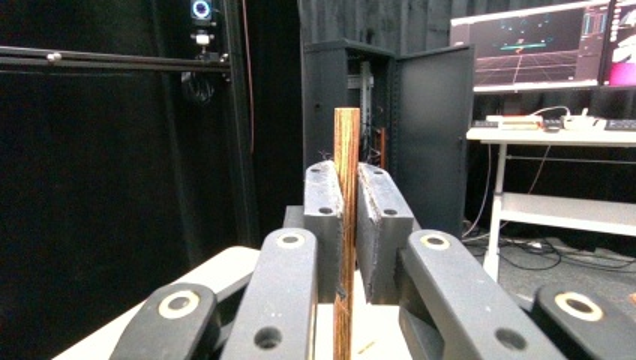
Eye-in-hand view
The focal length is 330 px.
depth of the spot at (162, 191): 124.4 centimetres
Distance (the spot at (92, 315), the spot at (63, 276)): 17.7 centimetres
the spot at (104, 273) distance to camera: 110.5 centimetres
